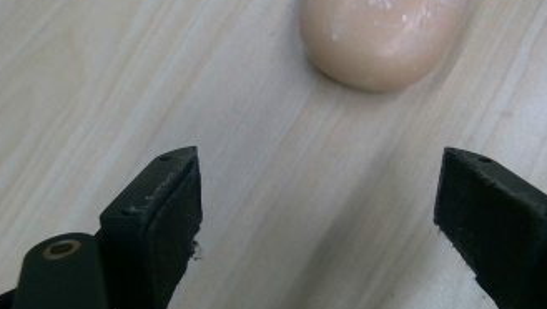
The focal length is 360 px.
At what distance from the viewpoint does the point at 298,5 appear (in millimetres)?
150

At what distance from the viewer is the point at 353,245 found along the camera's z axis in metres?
0.131

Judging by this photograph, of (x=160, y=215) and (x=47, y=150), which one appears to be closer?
(x=160, y=215)

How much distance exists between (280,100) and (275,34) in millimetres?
29

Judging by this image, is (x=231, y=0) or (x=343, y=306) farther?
(x=231, y=0)

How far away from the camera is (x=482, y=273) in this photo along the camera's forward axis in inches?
3.09

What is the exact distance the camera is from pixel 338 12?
4.74 inches

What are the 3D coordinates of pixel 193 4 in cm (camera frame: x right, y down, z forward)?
(-3.4, -6.5, 15.7)

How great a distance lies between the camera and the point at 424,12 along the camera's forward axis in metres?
0.117

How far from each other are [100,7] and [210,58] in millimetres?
58

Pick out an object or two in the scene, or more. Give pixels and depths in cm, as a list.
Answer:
- soap (388, 12): 11.7 cm

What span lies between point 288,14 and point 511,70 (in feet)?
0.298

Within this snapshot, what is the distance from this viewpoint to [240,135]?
14.4 cm

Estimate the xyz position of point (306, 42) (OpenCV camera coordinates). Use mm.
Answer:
(12, -41, 130)

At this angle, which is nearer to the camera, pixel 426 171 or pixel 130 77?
pixel 426 171

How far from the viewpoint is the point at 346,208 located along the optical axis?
0.134m

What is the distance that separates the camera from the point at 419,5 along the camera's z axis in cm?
11.7

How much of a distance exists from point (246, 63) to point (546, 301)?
12.2 centimetres
